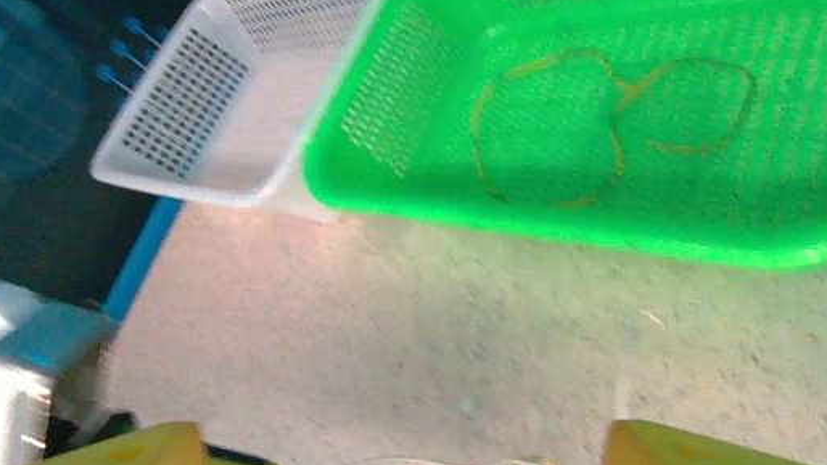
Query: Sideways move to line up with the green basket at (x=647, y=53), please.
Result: right: 6.9 in
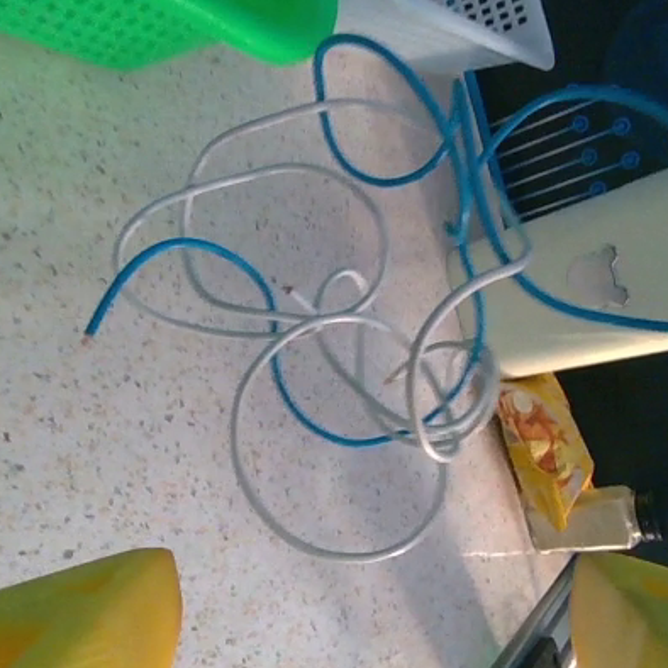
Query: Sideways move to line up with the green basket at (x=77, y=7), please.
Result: left: 4.2 in
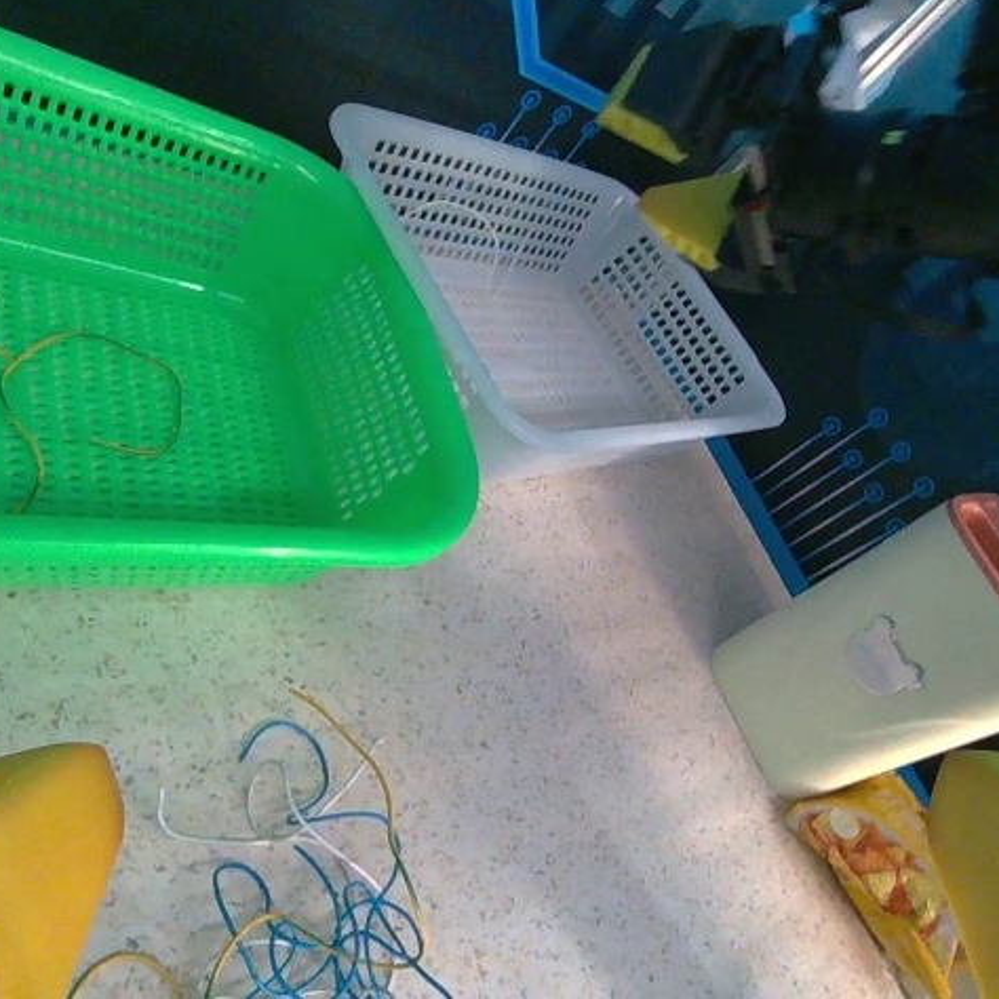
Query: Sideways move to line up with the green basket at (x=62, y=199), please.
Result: left: 9.3 in
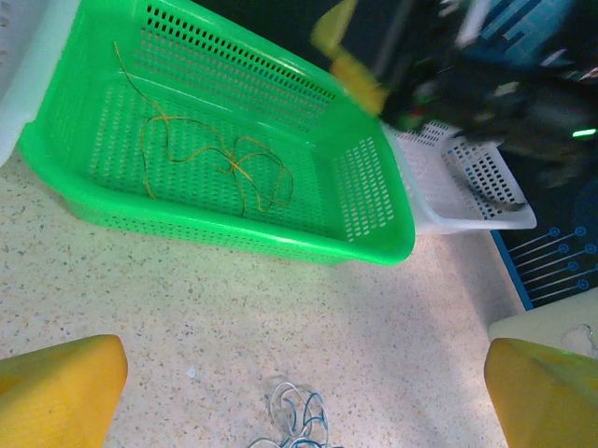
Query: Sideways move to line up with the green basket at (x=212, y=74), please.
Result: left: 4.4 in
